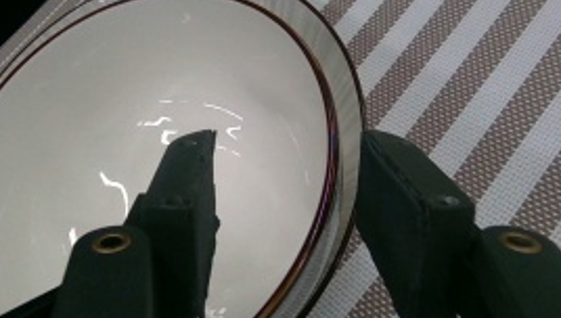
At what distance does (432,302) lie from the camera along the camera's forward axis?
7.8cm

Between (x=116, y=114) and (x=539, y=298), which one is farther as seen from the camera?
(x=116, y=114)

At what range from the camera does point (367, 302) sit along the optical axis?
15.7 centimetres

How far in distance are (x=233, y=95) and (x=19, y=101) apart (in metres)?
0.098

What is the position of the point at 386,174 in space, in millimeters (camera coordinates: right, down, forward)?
(20, 3, 88)

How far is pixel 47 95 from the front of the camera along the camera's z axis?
19.9 centimetres

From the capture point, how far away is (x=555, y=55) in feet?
0.570

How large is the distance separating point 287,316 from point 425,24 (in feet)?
0.449

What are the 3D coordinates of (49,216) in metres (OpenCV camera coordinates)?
(-0.102, 0.025, 0.194)

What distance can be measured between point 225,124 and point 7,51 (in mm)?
166

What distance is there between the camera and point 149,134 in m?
0.200

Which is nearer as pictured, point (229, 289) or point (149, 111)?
point (229, 289)

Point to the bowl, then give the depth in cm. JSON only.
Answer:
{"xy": [124, 172], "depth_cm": 19.9}

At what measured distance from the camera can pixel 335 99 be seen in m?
0.151

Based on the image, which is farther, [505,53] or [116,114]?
[116,114]

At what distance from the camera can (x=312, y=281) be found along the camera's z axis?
0.384ft

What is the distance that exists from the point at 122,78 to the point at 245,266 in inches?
4.00

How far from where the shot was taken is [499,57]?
17.9 centimetres
